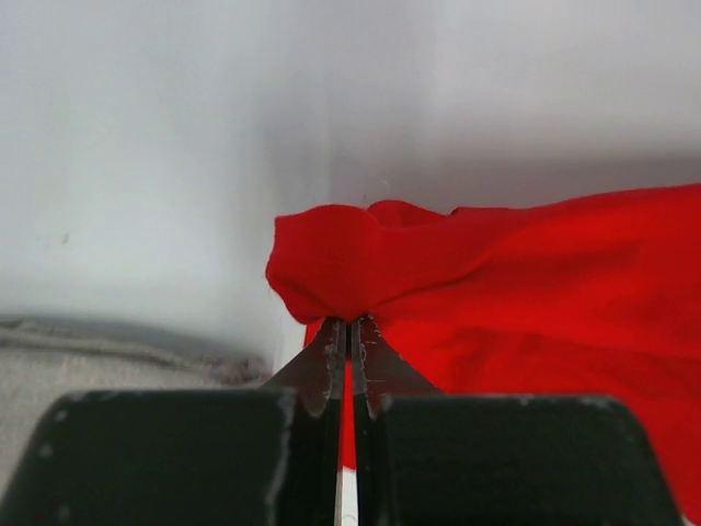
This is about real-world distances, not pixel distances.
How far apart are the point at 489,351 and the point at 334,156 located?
146 millimetres

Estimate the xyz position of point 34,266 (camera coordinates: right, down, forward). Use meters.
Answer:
(-0.213, 0.000, 0.282)

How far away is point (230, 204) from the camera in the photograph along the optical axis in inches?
10.48

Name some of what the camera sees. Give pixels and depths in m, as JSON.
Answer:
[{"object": "cloth", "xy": [438, 275], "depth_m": 0.197}]

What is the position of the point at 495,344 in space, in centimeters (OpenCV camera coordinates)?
(8.2, 4.5, 24.8)

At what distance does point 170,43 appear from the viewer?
0.241 metres

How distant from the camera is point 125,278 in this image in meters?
0.282

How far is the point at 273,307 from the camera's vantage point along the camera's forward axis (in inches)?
11.21

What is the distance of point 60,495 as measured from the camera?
0.030m

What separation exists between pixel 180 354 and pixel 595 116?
11.90 inches

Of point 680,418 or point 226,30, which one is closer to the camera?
point 226,30

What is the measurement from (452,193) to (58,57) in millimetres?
243

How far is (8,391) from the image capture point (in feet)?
0.908

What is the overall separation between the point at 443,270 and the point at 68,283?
0.249m

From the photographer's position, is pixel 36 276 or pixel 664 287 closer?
pixel 664 287

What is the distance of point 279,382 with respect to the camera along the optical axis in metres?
0.084

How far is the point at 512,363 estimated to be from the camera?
0.825 feet
